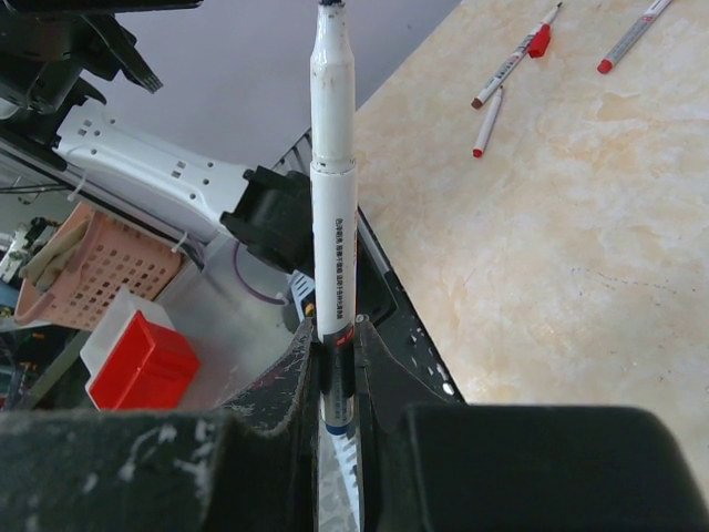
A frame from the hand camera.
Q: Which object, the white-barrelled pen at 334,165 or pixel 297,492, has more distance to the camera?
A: The white-barrelled pen at 334,165 is further.
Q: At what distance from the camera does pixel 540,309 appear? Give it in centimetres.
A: Looks like 33.3 centimetres.
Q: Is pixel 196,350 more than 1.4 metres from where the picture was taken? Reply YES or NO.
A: NO.
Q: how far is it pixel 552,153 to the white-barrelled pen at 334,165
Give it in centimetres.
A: Just about 35.5 centimetres.
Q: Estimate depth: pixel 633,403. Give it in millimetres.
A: Pixel 633,403 sits about 267 millimetres away.
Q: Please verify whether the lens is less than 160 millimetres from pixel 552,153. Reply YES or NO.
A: NO.
